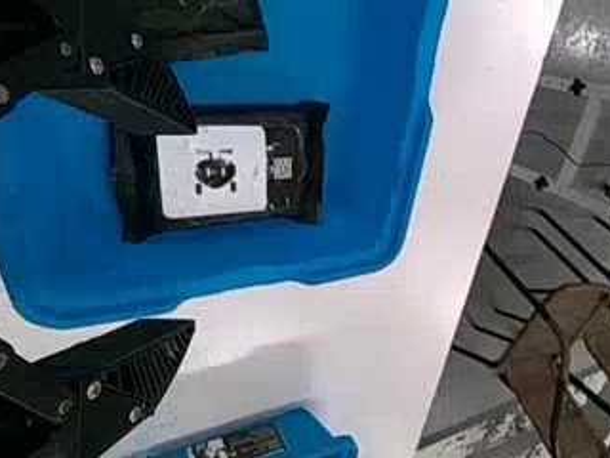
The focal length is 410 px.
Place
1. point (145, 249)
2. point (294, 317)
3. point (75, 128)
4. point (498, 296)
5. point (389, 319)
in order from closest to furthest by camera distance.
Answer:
point (75, 128) → point (145, 249) → point (294, 317) → point (389, 319) → point (498, 296)

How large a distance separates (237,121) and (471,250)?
12.90 inches

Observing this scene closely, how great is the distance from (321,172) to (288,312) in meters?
0.159

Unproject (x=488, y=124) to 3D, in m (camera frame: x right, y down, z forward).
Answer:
(0.179, -0.101, 0.387)

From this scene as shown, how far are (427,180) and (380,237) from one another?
11.9 cm

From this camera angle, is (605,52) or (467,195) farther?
(605,52)

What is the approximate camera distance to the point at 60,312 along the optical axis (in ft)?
0.776

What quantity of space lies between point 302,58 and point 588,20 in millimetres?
1660

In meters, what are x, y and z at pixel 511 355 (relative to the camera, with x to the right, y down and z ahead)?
(0.732, 0.450, 1.401)

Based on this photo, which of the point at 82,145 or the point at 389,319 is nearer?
the point at 82,145

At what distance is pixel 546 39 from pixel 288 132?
27.6cm

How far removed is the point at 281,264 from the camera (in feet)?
0.918

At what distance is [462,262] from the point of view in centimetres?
47.1

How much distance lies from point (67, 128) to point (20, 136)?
0.094 ft

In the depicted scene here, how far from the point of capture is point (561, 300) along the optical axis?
4.337 feet

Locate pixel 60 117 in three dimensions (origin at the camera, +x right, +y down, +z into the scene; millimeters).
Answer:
(-137, -63, 242)

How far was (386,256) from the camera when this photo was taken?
0.304 metres

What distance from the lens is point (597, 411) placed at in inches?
145.29

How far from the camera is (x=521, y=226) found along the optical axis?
5.794 ft

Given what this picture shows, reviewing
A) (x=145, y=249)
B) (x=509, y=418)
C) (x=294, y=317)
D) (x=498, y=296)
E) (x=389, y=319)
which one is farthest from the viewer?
(x=509, y=418)

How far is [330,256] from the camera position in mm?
293

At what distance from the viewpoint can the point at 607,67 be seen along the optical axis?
5.128 feet

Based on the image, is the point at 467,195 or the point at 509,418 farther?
the point at 509,418
